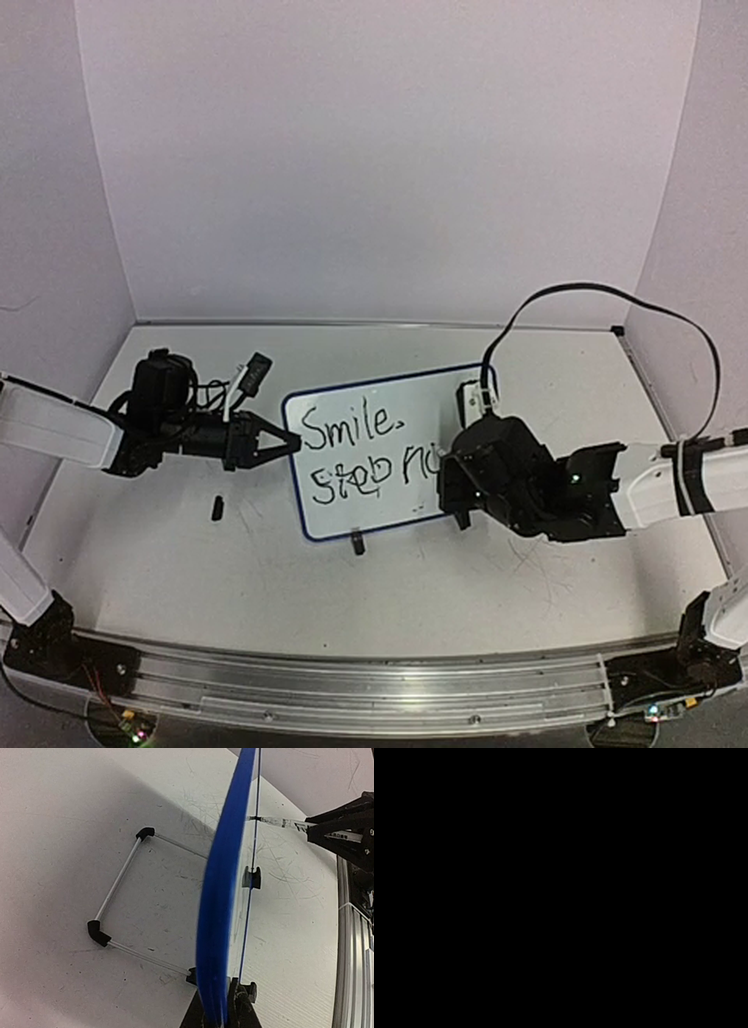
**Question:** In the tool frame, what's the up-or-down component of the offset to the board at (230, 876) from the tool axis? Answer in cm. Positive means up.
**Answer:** 6.2

